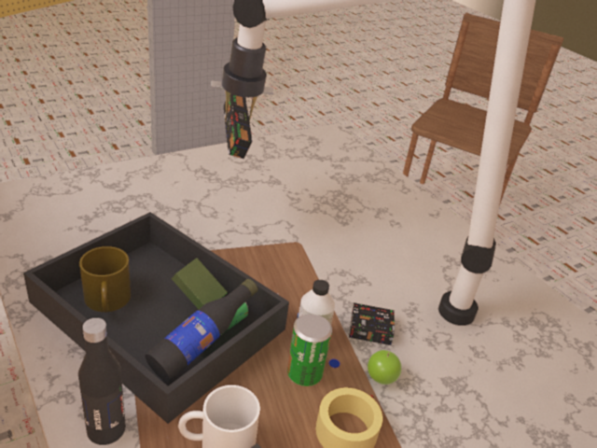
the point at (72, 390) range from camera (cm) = 100.5
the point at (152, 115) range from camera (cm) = 285.3
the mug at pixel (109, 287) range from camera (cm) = 112.2
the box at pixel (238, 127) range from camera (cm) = 117.8
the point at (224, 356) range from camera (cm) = 102.3
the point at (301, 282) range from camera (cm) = 129.7
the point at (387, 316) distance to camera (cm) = 119.5
